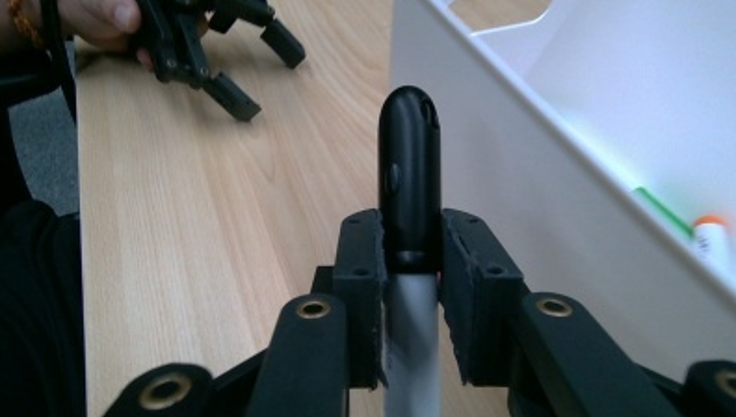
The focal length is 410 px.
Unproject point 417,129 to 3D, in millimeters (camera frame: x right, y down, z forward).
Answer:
(12, -19, 98)

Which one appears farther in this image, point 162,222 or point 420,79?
point 162,222

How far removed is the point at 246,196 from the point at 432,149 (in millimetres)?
209

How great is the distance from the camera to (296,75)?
37.3 cm

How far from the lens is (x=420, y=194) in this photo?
9.7 cm

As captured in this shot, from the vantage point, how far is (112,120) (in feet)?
1.06

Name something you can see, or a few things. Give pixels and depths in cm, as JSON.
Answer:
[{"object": "marker", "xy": [409, 166], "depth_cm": 9.7}]

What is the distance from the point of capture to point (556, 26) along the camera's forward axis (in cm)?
27.6

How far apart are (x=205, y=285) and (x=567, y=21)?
292 millimetres

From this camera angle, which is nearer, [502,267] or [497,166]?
[502,267]

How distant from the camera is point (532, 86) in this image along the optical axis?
1.022ft

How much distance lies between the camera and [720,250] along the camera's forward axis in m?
0.24

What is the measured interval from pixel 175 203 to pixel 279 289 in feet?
0.33

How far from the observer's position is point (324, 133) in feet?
1.07

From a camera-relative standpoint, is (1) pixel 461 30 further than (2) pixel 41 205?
No

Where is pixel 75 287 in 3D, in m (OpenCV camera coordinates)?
(-0.217, 0.059, 0.302)

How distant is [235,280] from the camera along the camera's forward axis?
9.58 inches

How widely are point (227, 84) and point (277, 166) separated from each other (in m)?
0.07
